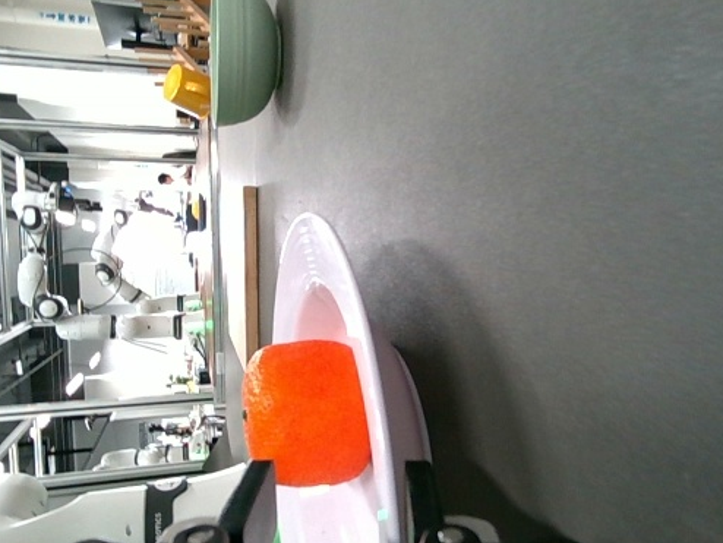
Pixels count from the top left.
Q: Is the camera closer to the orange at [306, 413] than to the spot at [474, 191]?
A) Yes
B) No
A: B)
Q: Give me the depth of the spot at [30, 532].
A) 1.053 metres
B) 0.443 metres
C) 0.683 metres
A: C)
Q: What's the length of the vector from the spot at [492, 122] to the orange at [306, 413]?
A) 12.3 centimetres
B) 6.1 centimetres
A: A)
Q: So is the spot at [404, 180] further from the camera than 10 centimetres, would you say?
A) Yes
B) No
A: A)
